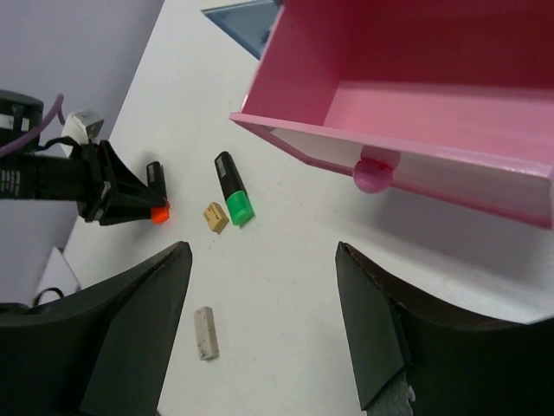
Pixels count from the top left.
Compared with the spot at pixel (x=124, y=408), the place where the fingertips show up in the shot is higher.
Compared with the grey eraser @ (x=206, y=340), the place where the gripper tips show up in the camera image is higher.
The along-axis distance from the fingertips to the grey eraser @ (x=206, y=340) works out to 4.3 cm.
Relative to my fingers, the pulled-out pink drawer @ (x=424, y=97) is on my right.
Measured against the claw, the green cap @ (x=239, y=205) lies left.
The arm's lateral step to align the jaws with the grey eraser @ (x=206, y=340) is 7.1 cm to the left.
